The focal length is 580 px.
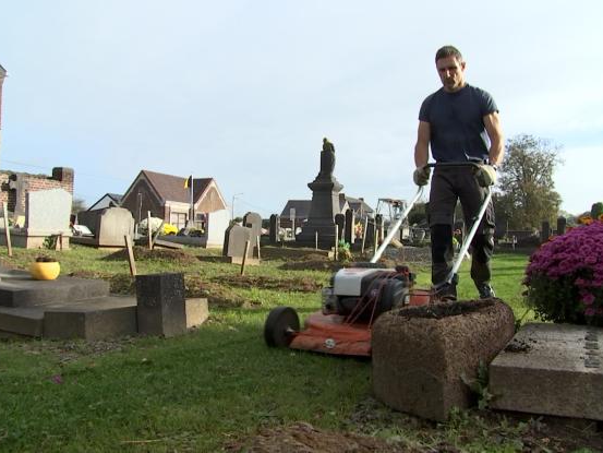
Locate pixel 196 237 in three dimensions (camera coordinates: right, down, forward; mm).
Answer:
(-4075, 425, 22726)

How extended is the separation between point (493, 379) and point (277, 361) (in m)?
1.67

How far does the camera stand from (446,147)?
4.69 meters

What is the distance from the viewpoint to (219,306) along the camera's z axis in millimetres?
6821

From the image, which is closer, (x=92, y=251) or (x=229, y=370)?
(x=229, y=370)

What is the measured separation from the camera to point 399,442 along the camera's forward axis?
7.04 feet

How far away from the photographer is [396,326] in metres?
2.74

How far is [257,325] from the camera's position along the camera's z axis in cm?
560

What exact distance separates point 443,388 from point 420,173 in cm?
244

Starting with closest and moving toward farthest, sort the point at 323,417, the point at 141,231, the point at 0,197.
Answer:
1. the point at 323,417
2. the point at 0,197
3. the point at 141,231

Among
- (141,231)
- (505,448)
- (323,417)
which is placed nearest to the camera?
(505,448)

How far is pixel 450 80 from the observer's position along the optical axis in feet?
15.0

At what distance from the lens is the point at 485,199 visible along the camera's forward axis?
14.6 feet

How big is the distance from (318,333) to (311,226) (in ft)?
63.6

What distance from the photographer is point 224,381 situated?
3.46 metres

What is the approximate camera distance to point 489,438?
240 cm

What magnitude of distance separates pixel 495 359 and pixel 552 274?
5.18ft

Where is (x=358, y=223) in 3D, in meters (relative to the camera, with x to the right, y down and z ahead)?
(2.71, -0.16, 27.52)

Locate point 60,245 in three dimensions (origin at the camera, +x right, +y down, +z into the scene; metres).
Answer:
(-6.43, 0.49, 15.67)

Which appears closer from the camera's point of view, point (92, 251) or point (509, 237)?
point (92, 251)

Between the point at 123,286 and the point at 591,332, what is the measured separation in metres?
6.21

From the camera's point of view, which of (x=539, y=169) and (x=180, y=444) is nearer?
(x=180, y=444)

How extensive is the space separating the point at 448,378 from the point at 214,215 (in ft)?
66.0
